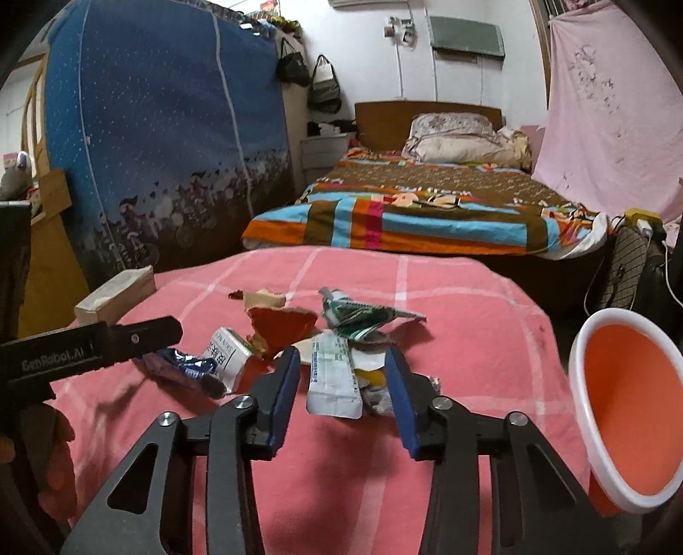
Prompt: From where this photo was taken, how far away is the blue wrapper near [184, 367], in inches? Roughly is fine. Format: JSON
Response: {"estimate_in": 5}

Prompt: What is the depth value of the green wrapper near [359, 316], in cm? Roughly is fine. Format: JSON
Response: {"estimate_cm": 16}

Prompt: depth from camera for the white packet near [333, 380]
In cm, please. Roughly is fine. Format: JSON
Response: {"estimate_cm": 11}

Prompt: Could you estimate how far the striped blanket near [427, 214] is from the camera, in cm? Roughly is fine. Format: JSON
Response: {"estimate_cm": 62}

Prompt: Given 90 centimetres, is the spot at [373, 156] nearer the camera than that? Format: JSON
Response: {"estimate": false}

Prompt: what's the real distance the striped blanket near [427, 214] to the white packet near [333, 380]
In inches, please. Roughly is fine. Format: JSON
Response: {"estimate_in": 24}

